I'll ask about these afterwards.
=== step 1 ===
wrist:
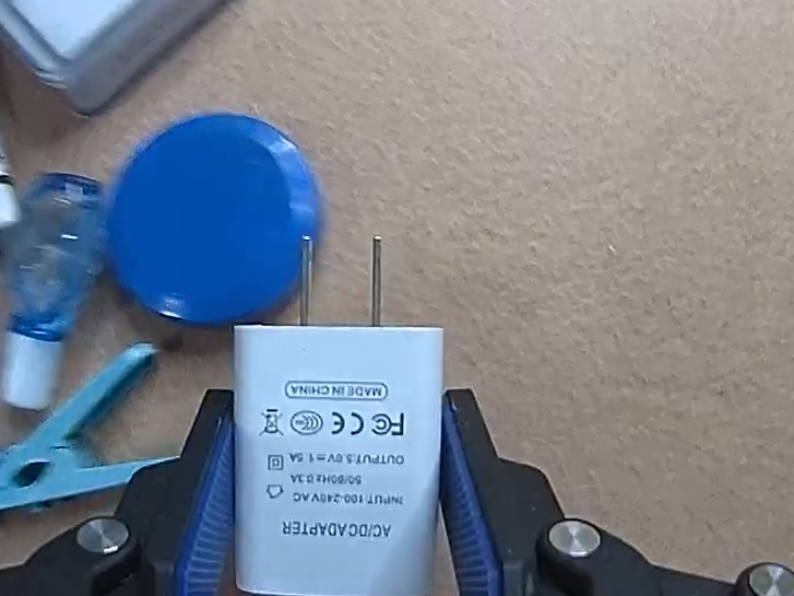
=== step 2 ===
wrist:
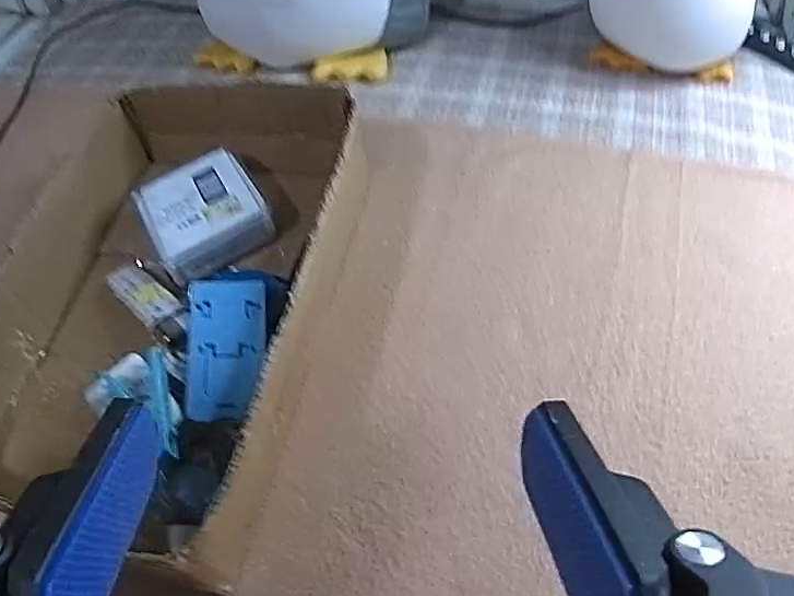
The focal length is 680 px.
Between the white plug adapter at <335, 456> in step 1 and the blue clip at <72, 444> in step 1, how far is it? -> 6.9 cm
